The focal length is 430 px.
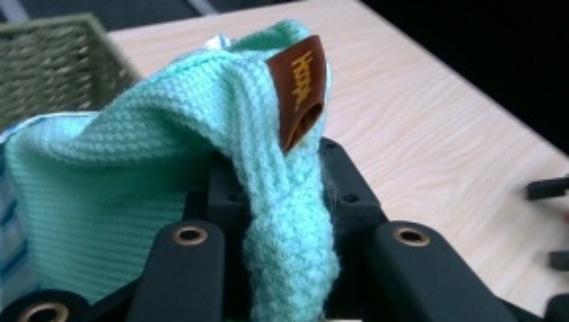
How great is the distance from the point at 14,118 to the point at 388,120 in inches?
16.25

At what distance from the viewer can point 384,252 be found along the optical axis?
7.2cm

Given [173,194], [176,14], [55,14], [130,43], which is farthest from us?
[176,14]

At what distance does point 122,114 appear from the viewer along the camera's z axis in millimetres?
106

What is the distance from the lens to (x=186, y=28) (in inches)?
20.79

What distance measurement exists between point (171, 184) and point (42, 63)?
0.246m

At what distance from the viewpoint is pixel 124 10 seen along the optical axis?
1660mm

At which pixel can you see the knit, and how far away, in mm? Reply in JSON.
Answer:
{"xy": [143, 201], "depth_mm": 117}

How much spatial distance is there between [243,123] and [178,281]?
1.55 inches

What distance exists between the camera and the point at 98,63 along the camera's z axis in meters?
0.307

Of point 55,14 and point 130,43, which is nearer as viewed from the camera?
point 130,43

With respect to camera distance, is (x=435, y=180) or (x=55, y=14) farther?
(x=55, y=14)

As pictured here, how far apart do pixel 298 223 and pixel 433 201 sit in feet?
1.395

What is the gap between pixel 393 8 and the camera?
1407 mm

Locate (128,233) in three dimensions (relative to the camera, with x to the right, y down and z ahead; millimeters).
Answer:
(-45, 21, 119)

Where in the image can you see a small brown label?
(300,88)

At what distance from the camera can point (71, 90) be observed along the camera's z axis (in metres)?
0.326

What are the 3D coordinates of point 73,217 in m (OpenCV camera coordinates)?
(-0.066, 0.018, 0.128)

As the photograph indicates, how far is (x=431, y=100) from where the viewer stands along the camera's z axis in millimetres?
611
